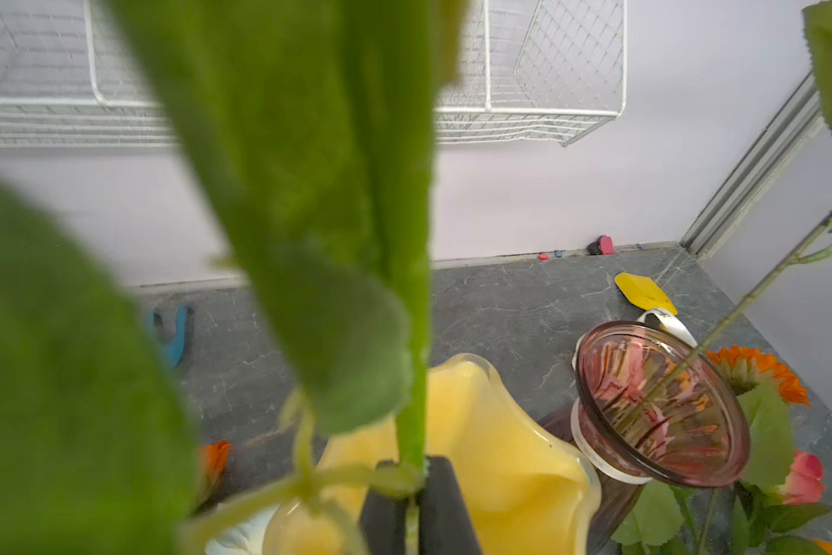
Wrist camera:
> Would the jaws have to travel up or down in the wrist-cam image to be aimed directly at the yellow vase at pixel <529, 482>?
down
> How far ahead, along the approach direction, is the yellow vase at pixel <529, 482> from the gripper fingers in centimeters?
7 centimetres
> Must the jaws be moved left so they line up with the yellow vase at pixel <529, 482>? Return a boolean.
false
